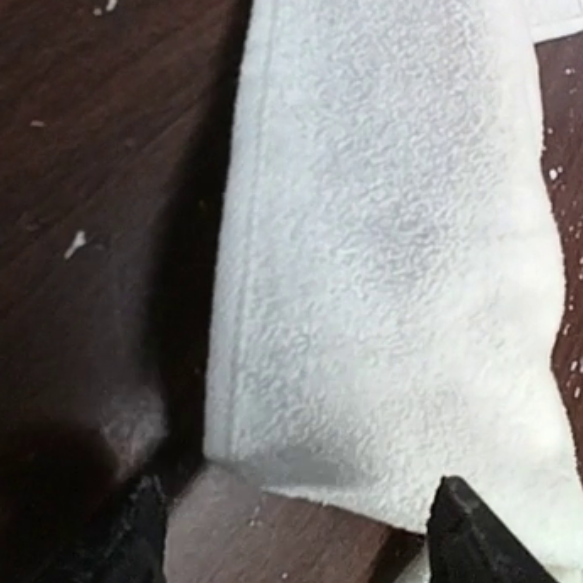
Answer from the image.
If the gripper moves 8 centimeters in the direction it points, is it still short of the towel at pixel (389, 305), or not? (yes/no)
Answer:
no
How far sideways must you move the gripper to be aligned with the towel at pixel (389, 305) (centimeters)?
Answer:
1.9 centimeters right
